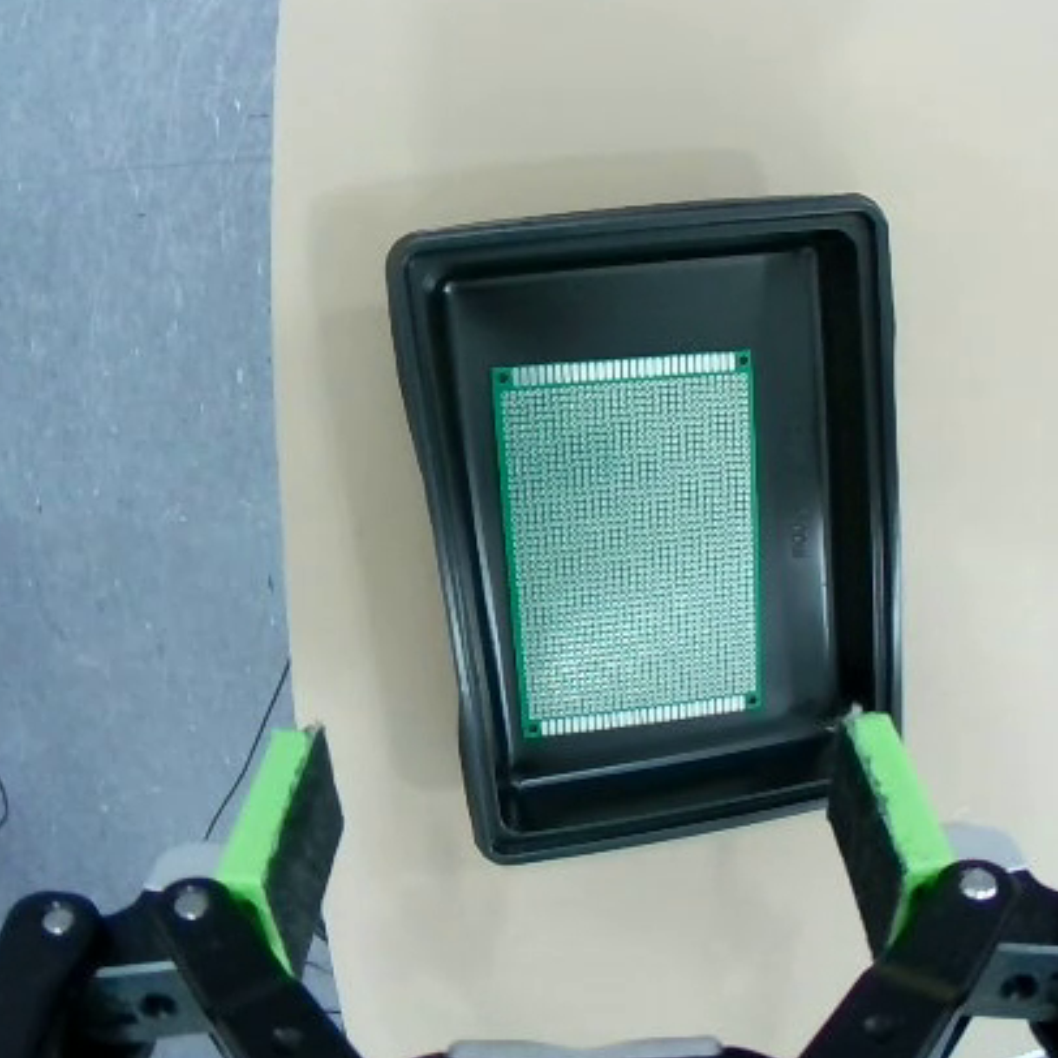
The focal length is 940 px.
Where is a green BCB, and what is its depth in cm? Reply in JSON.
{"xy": [631, 545], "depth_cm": 28.8}
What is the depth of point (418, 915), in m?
0.30
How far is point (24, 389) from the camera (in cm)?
104.7
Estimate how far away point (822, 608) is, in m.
0.30
